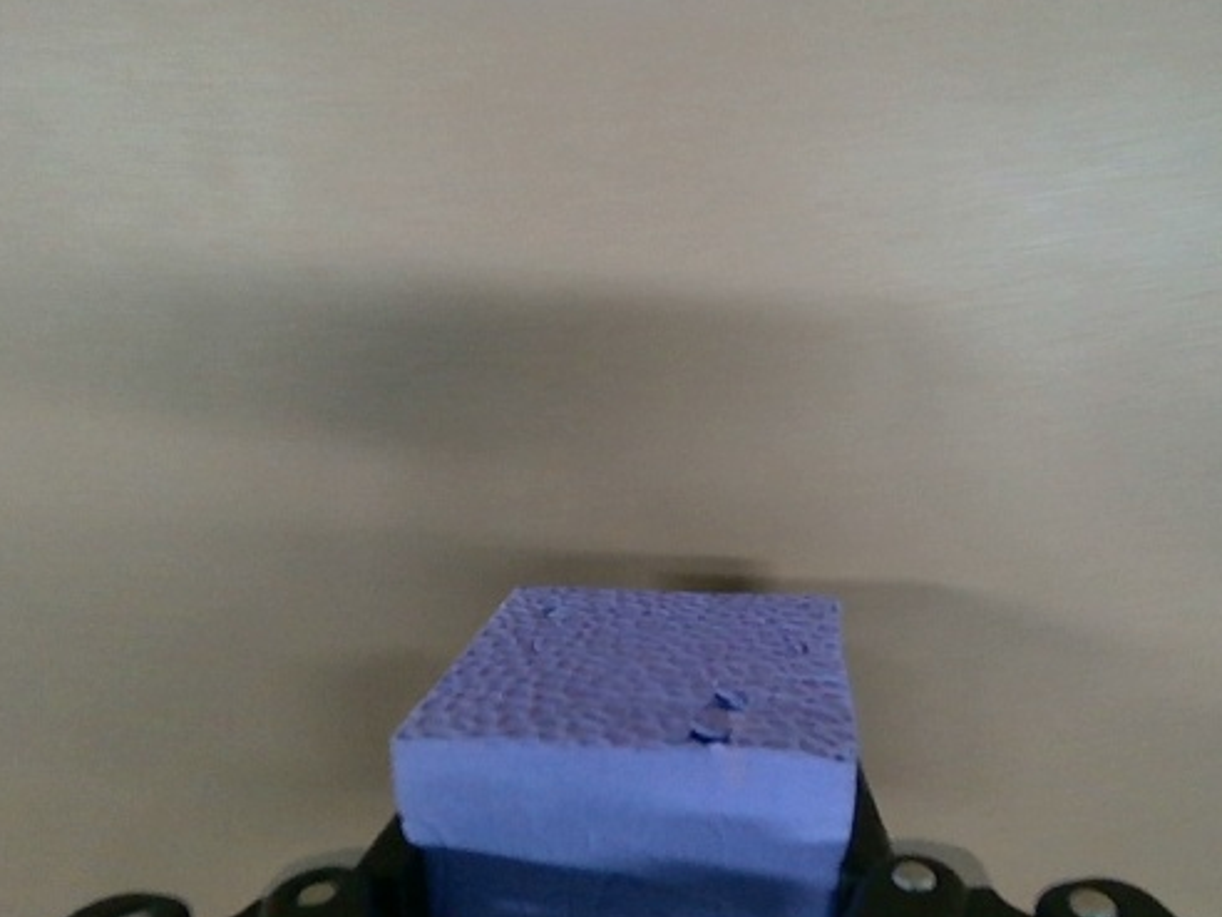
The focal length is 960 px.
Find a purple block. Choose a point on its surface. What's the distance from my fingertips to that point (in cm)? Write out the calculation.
Where the fingertips would meet: pixel (648, 784), depth ≈ 16.4 cm
Purple block: pixel (624, 776), depth ≈ 11.1 cm
Forward = object depth - fingertip depth = 11.1 - 16.4 = -5.3 cm
Right of the fingertips ≈ 0.1 cm
Down from the fingertips ≈ -2.0 cm
Total distance = √(forward² + right² + down²) = √((-5.3)² + 0.1² + (-2.0)²) = 5.7 cm
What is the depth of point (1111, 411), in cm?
19.4
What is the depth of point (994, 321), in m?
0.19
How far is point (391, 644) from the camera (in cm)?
21.7
